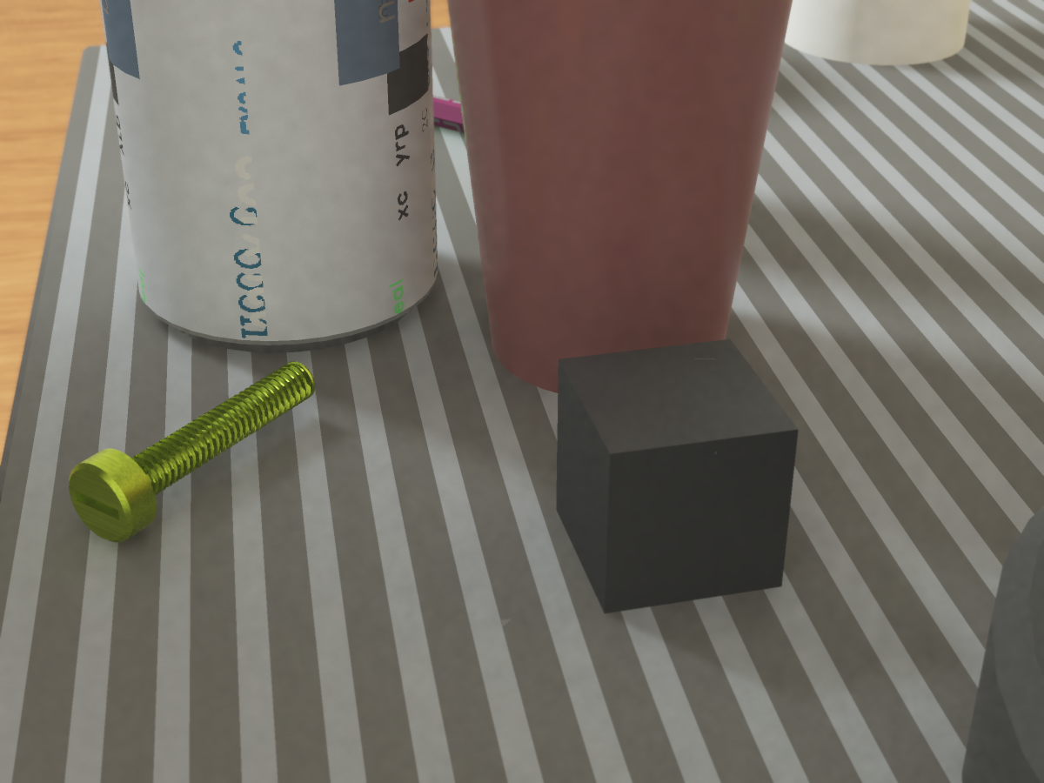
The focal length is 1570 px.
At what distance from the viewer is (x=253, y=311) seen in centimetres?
31.8

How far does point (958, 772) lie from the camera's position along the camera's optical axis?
0.22m

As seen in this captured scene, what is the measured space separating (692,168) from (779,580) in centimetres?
7.7

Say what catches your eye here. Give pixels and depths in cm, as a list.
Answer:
- cube [672,474]: 24.2 cm

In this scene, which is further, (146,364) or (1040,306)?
(1040,306)

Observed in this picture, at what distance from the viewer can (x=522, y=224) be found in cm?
29.5

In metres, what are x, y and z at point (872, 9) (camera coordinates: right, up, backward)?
(0.107, 0.117, -0.482)

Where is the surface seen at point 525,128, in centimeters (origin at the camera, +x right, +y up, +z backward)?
(0.1, 4.7, -28.2)

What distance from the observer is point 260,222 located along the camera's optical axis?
1.012ft

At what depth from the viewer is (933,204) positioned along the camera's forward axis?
396 millimetres

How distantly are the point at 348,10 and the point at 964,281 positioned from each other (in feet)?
0.51

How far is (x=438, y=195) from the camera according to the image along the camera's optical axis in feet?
1.31

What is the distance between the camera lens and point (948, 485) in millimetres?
285

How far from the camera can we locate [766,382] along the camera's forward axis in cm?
31.7

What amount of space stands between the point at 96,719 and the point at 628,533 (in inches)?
3.34

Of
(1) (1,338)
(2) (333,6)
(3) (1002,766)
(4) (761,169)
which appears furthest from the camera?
(1) (1,338)

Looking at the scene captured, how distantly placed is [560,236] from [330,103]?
0.170ft

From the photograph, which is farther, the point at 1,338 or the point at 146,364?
the point at 1,338
